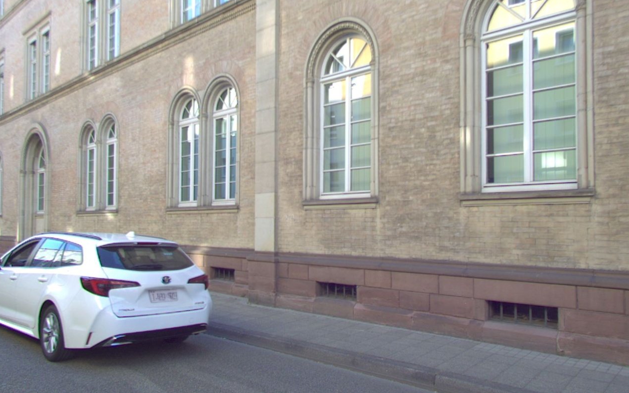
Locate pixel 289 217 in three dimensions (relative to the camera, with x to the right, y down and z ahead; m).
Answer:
(-0.43, 0.36, 8.64)

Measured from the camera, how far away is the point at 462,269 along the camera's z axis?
252 inches

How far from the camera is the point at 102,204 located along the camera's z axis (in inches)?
576

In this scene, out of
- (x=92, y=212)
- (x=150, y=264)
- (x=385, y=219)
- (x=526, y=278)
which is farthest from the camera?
(x=92, y=212)

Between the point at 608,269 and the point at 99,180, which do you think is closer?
the point at 608,269

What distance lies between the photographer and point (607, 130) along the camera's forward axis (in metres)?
5.45

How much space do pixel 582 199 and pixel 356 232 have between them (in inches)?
124

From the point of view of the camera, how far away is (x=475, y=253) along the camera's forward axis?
636 centimetres

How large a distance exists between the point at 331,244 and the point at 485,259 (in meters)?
2.51

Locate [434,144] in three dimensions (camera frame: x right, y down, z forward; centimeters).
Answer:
(163, -69, 683)

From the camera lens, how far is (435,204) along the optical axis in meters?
6.79

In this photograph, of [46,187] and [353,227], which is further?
[46,187]

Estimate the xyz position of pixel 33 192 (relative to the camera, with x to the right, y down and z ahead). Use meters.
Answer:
(-11.08, -0.15, 19.32)

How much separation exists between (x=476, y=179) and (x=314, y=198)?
2.83 m

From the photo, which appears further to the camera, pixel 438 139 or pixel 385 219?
pixel 385 219

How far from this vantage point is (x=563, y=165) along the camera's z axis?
6387 mm

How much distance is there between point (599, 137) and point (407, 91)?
2573 millimetres

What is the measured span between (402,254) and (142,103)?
8809 mm

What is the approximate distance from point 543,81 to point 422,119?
5.18ft

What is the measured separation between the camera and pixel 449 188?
6.65 meters

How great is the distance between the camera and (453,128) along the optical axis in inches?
262

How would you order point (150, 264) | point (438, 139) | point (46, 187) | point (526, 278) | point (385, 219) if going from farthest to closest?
1. point (46, 187)
2. point (385, 219)
3. point (438, 139)
4. point (526, 278)
5. point (150, 264)

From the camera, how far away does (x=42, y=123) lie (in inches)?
707
